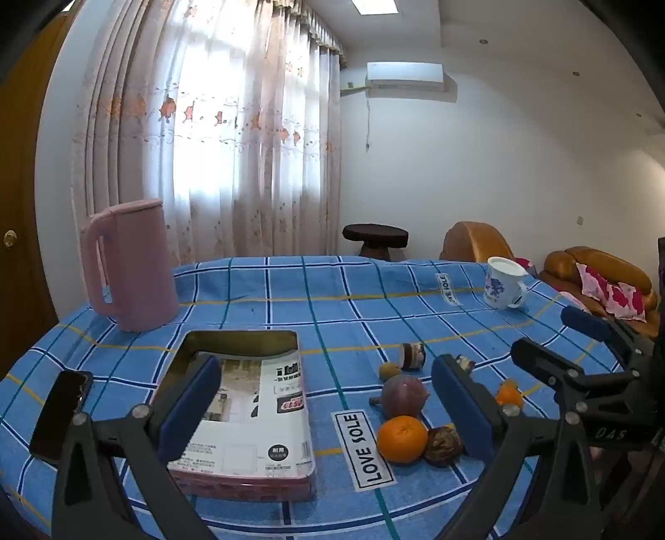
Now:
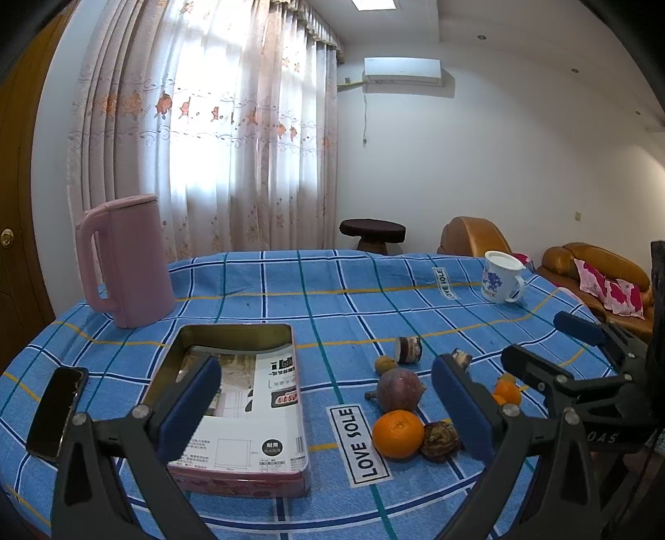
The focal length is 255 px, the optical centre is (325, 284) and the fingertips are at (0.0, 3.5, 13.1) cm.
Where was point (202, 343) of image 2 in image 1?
[207, 348]
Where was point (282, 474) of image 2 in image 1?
[287, 478]
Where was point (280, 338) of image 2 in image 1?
[285, 344]
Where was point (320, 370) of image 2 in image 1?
[325, 376]
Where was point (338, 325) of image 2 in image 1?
[342, 331]
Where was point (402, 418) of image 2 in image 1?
[406, 424]
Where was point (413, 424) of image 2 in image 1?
[416, 430]
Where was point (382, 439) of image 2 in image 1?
[386, 444]
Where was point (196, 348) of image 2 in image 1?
[202, 353]
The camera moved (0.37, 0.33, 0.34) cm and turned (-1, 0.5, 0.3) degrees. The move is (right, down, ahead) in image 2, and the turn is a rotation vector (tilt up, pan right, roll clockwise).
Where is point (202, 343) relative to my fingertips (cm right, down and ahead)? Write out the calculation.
Match in image 1: (207, 348)
Lens distortion: too large to triangulate
Depth by eye ≈ 29.9 cm
Right of the camera ≈ -16.0 cm
Down from the camera ≈ 7.7 cm
Offset = (right, down, depth) − fingertips = (-16.0, 7.7, 29.9) − (0.0, 3.5, 13.1) = (-16.0, 4.2, 16.8) cm
Between the fingers? no
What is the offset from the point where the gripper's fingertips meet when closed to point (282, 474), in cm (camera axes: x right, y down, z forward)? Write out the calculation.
Match in image 1: (287, 478)
Lens distortion: too large to triangulate
Depth by eye ≈ 13.0 cm
Right of the camera ≈ -2.8 cm
Down from the camera ≈ 12.4 cm
Offset = (right, down, depth) − fingertips = (-2.8, 12.4, 13.0) − (0.0, 3.5, 13.1) = (-2.8, 8.9, -0.1) cm
Between the fingers? no
